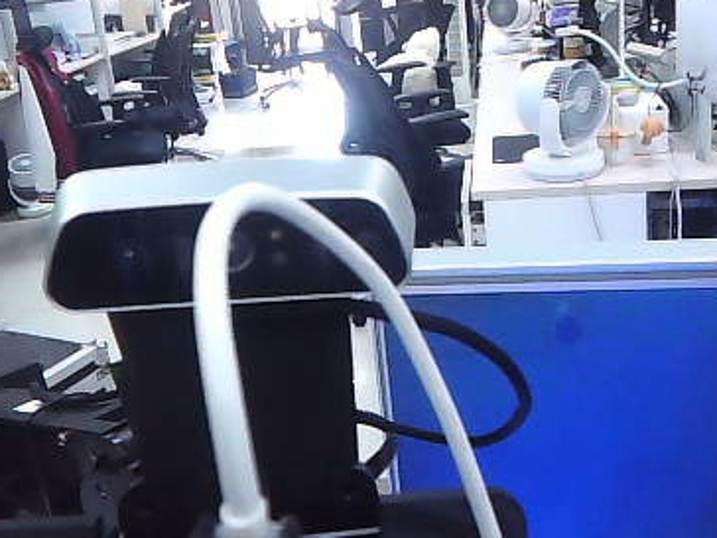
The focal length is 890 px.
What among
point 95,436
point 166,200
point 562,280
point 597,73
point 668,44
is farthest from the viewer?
point 668,44

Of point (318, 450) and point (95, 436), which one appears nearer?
point (318, 450)

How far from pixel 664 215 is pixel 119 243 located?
7.072 feet

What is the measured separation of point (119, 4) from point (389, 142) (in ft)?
12.39

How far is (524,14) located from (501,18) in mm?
112

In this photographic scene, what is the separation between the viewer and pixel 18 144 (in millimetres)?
4452

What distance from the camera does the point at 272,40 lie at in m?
5.93

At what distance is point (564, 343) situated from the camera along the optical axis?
2.046 ft

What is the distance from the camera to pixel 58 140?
4261mm

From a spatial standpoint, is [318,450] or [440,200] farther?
[440,200]

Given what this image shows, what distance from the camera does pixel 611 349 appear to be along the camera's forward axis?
2.035 feet

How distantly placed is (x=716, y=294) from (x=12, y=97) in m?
4.38

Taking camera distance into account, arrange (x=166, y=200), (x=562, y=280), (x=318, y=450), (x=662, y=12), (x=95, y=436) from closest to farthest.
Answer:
(x=166, y=200), (x=318, y=450), (x=95, y=436), (x=562, y=280), (x=662, y=12)

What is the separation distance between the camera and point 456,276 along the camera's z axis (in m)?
0.62

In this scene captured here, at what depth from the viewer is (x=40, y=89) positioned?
421.6cm

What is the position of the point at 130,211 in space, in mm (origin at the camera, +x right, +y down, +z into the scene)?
(-47, -12, 185)

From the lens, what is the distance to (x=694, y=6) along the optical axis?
8.127ft

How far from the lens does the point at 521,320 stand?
622 mm

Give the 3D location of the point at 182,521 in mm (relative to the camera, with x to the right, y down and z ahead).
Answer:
(-42, 59, 217)

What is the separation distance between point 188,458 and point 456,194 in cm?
243.1

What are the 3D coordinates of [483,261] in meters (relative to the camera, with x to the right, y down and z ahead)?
(0.087, -0.006, 0.627)

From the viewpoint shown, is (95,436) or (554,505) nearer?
(95,436)

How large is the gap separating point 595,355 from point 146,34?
5586mm
